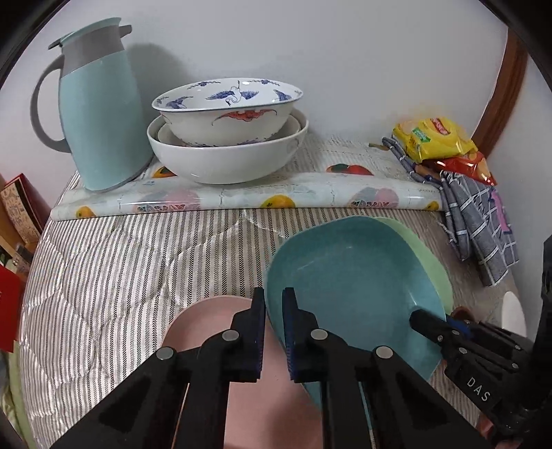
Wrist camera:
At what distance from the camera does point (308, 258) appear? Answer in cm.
15.8 cm.
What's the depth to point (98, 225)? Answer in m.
Around 0.200 m.
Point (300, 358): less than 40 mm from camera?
No
